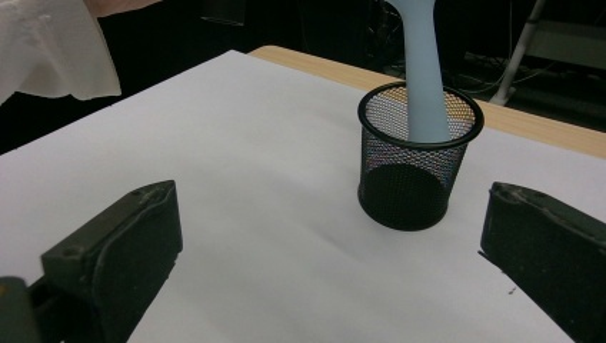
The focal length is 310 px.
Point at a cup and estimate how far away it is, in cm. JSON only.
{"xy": [409, 167], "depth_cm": 22.2}
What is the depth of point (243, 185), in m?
0.325
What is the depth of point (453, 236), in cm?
26.3
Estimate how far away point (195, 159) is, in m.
0.360
